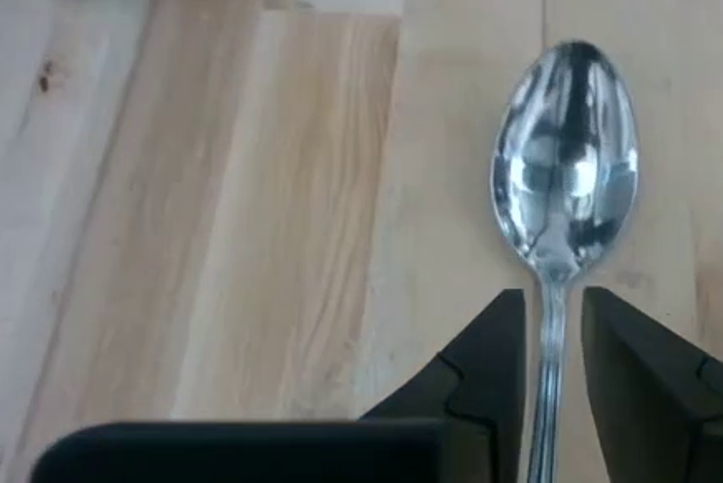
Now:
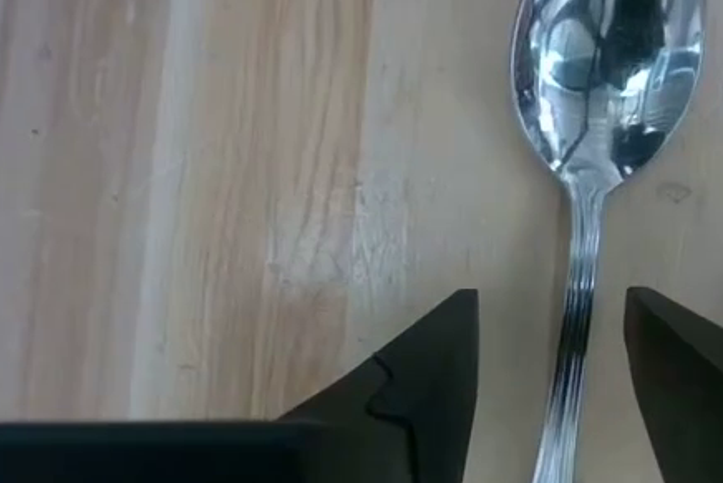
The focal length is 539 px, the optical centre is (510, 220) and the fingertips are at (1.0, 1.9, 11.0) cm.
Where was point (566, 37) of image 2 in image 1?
[530, 152]
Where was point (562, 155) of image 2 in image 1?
[530, 242]
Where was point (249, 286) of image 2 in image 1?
[274, 364]
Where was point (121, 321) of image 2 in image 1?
[161, 395]
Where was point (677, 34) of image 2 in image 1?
[614, 148]
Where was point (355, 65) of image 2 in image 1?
[370, 186]
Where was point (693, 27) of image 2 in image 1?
[626, 142]
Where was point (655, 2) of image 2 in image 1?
[595, 125]
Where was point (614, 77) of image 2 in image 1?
[568, 181]
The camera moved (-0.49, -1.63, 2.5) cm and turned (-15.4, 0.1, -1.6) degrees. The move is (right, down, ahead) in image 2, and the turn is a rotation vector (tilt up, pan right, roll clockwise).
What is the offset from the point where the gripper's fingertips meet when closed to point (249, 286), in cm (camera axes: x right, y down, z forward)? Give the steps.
Same point in image 1: (274, 364)
Lens distortion: small
Without the rotation = (274, 364) rotated by (15.4, -0.1, 1.6) degrees = (279, 210)
Parallax in y = 210 - 286 = -76 px
Pixels from centre = 210 - 220 = -10 px
Depth = (focal length · move down - pixels from centre · move ahead) / parallax = (539 · (-1.63) - (-10) · 2.5) / (-76) = (-878.57 - (-25)) / (-76) = -853.57 / (-76) = 11.2 cm
Right of the camera = (x - centre x) · depth / focal length = (249 - 510) · 11.2 / 539 = -5.4 cm
Down from the camera = (y - centre y) · depth / focal length = (286 - 220) · 11.2 / 539 = 1.4 cm
Offset = (right, down, depth) - fingertips = (-5.4, 1.4, 11.2) - (1.0, 1.9, 11.0) = (-6.4, -0.5, 0.2) cm
Between the fingers? no
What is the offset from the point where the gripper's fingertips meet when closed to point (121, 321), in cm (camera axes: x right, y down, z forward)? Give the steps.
Same point in image 1: (161, 395)
Lens distortion: small
Without the rotation = (161, 395) rotated by (15.4, -0.1, 1.6) degrees = (173, 235)
Parallax in y = 235 - 321 = -86 px
Pixels from centre = 235 - 220 = 15 px
Depth = (focal length · move down - pixels from centre · move ahead) / parallax = (539 · (-1.63) - 15 · 2.5) / (-86) = (-878.57 - 37.5) / (-86) = -916.07 / (-86) = 10.7 cm
Right of the camera = (x - centre x) · depth / focal length = (121 - 510) · 10.7 / 539 = -7.7 cm
Down from the camera = (y - centre y) · depth / focal length = (321 - 220) · 10.7 / 539 = 2.0 cm
Offset = (right, down, depth) - fingertips = (-7.7, 2.0, 10.7) - (1.0, 1.9, 11.0) = (-8.7, 0.1, -0.3) cm
Between the fingers? no
